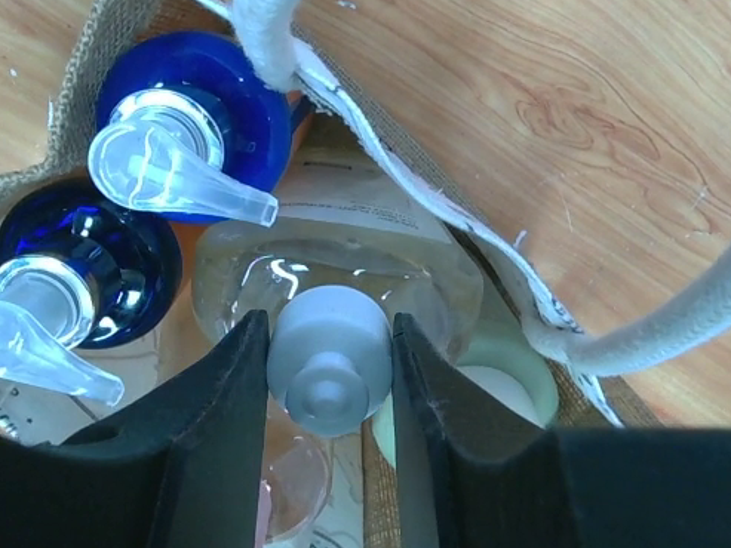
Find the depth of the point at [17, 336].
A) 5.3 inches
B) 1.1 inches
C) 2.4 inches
A
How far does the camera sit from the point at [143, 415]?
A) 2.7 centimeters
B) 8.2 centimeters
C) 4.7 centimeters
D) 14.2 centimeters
B
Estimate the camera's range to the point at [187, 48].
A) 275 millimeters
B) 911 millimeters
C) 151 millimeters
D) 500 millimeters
C
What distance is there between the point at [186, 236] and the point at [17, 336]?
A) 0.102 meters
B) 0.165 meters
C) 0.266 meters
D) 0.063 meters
D
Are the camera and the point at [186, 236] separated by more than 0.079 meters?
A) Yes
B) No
A
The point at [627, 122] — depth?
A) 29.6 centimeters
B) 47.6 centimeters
A
